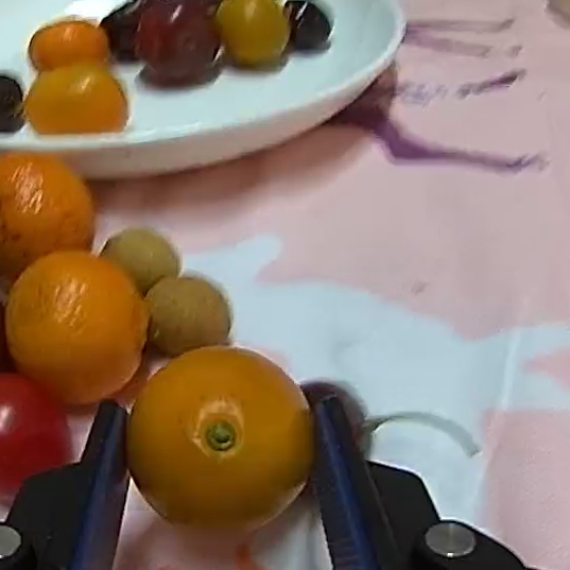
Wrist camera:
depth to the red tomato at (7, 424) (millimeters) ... 143
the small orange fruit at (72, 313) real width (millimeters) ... 39
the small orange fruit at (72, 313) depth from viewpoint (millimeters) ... 157
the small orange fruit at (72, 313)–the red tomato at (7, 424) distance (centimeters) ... 3.2
